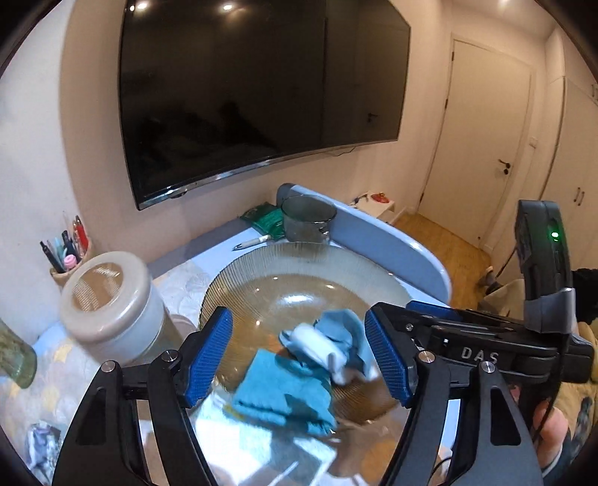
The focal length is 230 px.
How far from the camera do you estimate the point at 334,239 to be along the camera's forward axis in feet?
1.575

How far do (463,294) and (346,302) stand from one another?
163.7 centimetres

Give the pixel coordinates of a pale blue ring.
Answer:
[314,343]

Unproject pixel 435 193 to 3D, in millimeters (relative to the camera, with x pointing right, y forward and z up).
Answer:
(1459, 2031, 585)

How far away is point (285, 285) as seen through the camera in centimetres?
35.0

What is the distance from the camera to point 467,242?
78.72 inches

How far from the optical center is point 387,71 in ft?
1.704

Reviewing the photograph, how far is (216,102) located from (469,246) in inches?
101.81

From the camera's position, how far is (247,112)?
0.290 metres

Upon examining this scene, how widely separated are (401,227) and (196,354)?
2250mm

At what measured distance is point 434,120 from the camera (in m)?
1.553

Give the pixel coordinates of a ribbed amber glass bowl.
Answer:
(261,261)

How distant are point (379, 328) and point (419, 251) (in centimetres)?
32.9

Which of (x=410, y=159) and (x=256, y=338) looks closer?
(x=256, y=338)

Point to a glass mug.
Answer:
[307, 221]

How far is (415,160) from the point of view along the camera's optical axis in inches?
62.18

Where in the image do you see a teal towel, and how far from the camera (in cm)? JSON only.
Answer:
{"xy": [276, 392], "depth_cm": 16.2}

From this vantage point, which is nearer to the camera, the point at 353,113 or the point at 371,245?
the point at 371,245

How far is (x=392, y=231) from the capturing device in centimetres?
39.4

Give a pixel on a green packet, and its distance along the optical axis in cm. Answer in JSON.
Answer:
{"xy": [265, 219], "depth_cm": 49.8}

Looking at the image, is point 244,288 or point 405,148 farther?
point 405,148

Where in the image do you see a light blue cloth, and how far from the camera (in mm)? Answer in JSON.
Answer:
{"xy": [344, 325], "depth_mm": 236}

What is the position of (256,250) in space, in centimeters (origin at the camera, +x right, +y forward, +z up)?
(-5.7, 32.9, -0.2)
